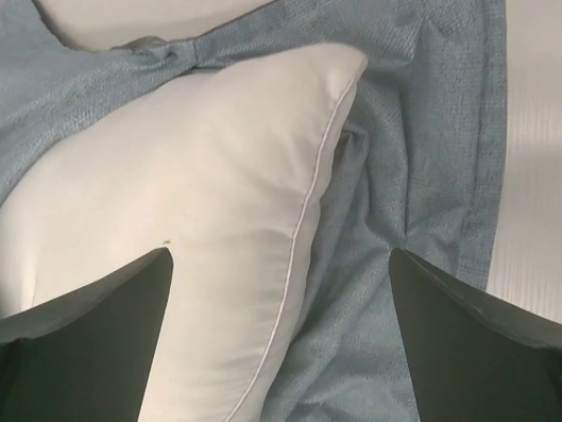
1. does the spot at pixel 348,89 sit further than 40 centimeters away from the lens
nope
2. The spot at pixel 423,412 nearer to the lens than the pillowcase at 418,141?
yep
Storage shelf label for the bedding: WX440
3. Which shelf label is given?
The shelf label is WX440.
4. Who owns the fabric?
Can't tell from the photo.
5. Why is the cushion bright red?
It isn't red; it's white.
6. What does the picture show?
A white cushion with a seam along its edge lies with grey-blue fabric on a pale surface, with two dark gripper fingers at the bottom corners.
